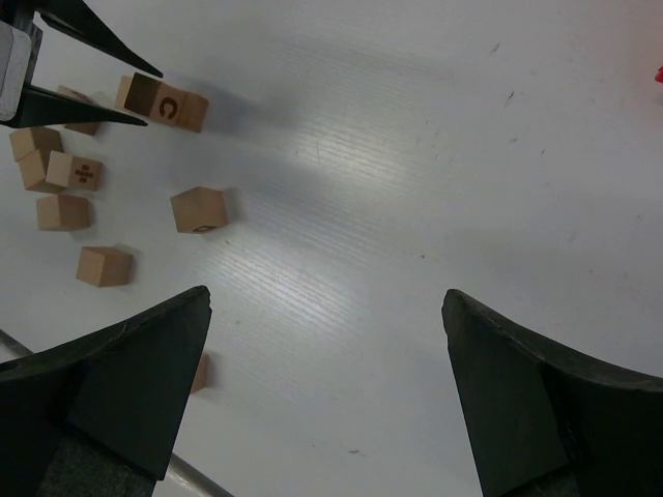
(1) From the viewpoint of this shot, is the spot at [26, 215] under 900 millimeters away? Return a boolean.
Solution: true
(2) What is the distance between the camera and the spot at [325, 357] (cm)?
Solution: approximately 31.5 centimeters
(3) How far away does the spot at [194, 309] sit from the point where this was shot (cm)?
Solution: approximately 13.4 centimeters
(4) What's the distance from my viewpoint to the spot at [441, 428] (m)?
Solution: approximately 0.286 meters
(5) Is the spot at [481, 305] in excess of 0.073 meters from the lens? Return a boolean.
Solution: true
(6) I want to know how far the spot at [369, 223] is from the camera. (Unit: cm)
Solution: approximately 30.5 centimeters
